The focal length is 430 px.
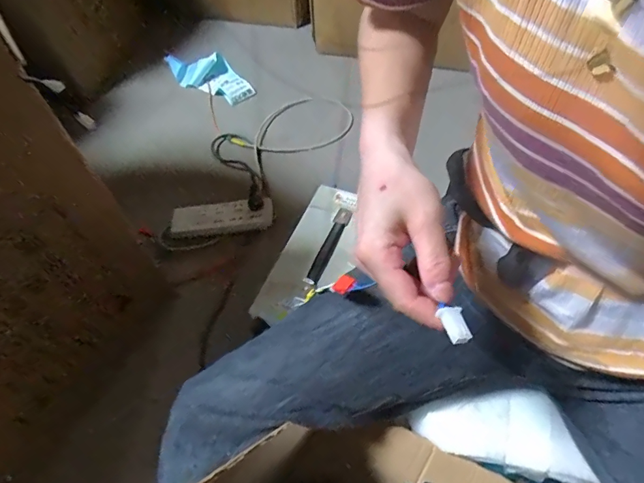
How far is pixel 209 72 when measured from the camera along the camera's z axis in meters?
1.35

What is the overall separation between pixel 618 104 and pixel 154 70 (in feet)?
4.51

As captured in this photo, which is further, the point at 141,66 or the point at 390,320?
the point at 141,66

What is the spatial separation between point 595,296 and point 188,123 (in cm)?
149.9

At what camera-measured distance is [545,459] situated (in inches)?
17.43

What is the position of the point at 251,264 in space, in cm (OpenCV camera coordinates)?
(-16.3, 5.3, 100.9)

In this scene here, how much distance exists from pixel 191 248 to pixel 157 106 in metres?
0.69

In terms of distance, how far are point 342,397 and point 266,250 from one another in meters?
0.65

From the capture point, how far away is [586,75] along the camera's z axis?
8.56 inches

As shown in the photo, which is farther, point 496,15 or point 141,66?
point 141,66

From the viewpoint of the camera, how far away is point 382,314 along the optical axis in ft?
1.42

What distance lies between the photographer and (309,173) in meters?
1.15

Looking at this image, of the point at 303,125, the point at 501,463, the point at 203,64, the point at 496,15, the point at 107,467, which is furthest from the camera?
the point at 203,64

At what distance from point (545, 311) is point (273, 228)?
2.459 feet

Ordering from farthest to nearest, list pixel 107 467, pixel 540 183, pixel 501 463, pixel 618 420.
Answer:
pixel 107 467
pixel 501 463
pixel 618 420
pixel 540 183

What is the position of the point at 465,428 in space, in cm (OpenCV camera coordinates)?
(15.7, 20.4, 46.9)

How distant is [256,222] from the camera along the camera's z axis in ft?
3.28

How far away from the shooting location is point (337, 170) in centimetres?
116.3

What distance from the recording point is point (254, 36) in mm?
1443

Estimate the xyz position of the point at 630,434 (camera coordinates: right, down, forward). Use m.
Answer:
(0.264, 0.165, 0.363)

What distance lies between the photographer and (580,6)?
0.20m

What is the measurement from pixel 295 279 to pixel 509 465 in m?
0.42

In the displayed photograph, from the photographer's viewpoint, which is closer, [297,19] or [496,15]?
[496,15]
